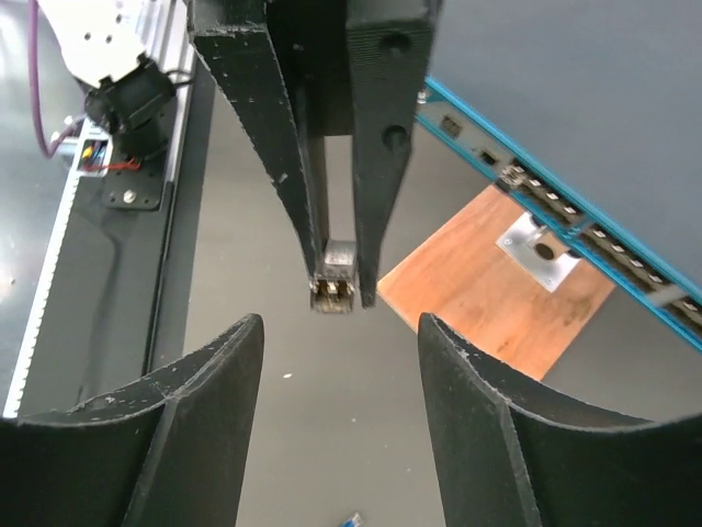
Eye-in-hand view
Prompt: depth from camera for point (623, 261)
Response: About 0.274 meters

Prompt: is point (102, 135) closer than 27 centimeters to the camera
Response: No

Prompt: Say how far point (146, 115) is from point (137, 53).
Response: About 0.070 meters

